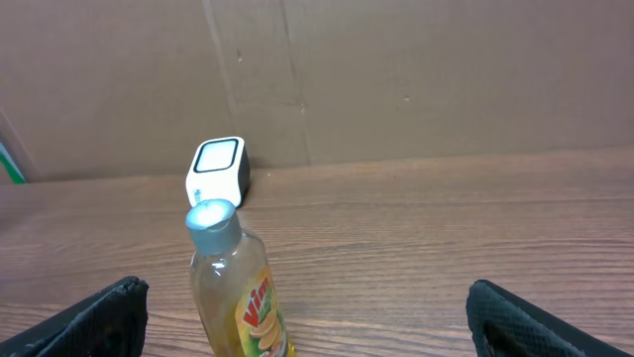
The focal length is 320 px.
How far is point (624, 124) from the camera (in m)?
0.519
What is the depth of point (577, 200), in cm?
41.7
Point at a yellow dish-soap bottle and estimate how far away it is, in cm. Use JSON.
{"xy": [241, 313], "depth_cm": 21.7}
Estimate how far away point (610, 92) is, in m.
0.501
